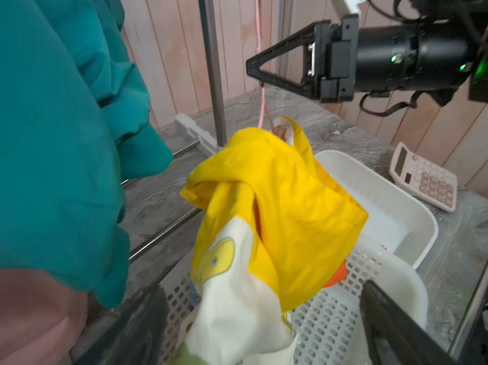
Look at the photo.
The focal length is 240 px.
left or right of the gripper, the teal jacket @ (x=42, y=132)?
Left, no doubt.
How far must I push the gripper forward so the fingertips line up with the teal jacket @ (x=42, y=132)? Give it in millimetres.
That'd be 31mm.
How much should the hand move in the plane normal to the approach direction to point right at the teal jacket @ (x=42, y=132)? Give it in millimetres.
Move the gripper 93mm left and 53mm up.
